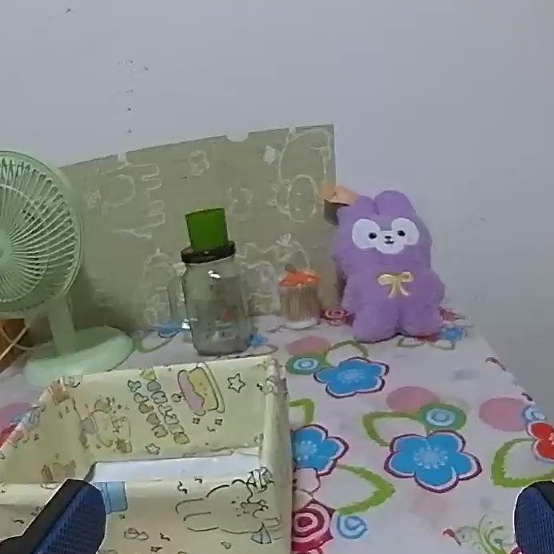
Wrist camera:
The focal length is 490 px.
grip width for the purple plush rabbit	12.0 cm
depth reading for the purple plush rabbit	63.1 cm
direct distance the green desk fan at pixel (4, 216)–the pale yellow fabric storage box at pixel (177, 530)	43.2 cm
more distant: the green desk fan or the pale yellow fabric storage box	the green desk fan
